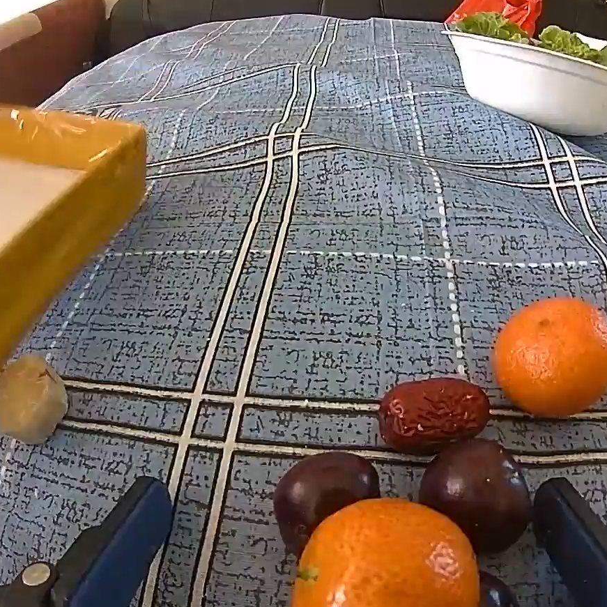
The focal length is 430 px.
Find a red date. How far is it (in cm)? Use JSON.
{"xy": [433, 415], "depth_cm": 11.1}
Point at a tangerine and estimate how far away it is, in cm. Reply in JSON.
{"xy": [386, 591], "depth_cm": 5.8}
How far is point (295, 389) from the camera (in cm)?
13.5
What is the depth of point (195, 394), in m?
0.133
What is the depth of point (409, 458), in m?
0.120
